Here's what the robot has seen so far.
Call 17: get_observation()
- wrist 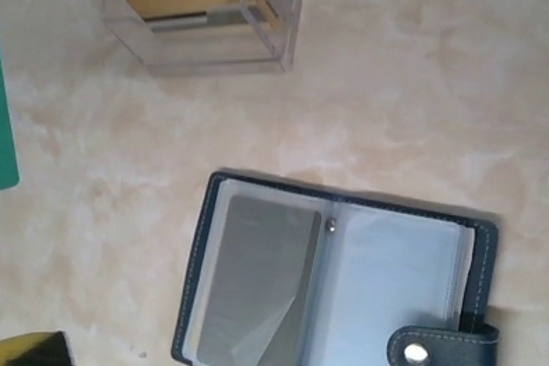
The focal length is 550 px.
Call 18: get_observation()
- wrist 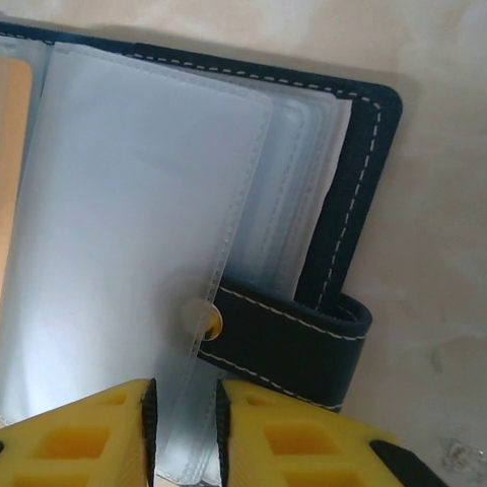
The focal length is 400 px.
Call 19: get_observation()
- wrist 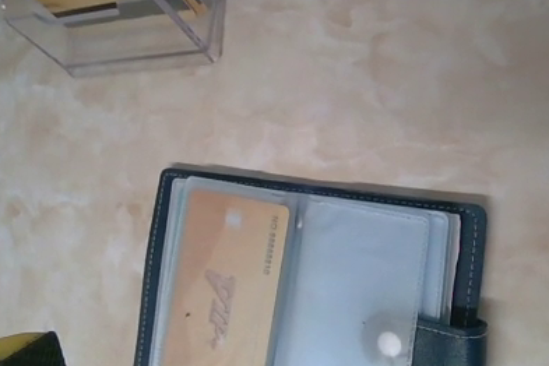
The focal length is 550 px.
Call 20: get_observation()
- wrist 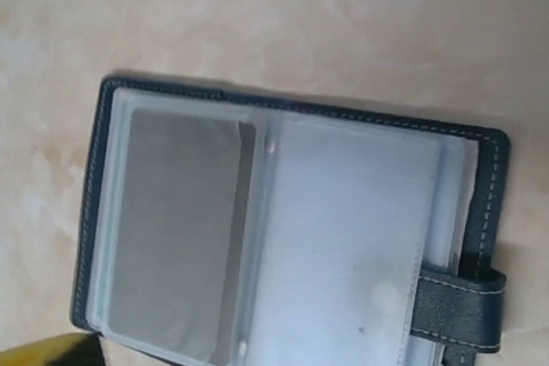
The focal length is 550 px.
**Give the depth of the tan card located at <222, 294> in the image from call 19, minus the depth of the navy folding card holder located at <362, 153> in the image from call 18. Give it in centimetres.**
16.3 cm.

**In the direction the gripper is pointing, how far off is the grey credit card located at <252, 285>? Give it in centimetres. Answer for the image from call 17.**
14.6 cm.

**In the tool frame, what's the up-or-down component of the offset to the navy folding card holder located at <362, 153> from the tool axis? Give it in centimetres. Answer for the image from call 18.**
Up by 5.5 cm.

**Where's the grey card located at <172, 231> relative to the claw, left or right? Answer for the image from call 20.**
Left.

